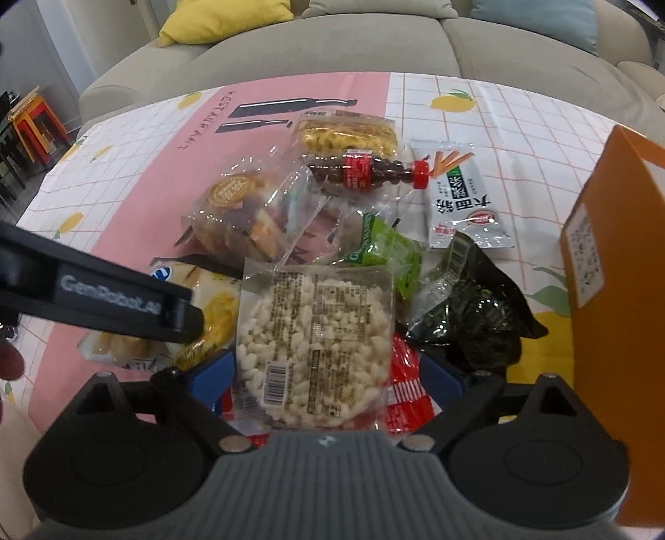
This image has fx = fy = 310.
- What is the Euclidean distance between the yellow noodle pack at column 345, row 135 and the dark seaweed bag at column 474, row 303?
- 0.166 meters
- What is the Euclidean distance between the green raisin pack at column 382, row 249 and the sofa at column 333, row 50?
- 0.522 meters
- What is the Euclidean distance between the cola bottle at column 366, row 170 and the red packet at column 405, row 386?
- 0.145 meters
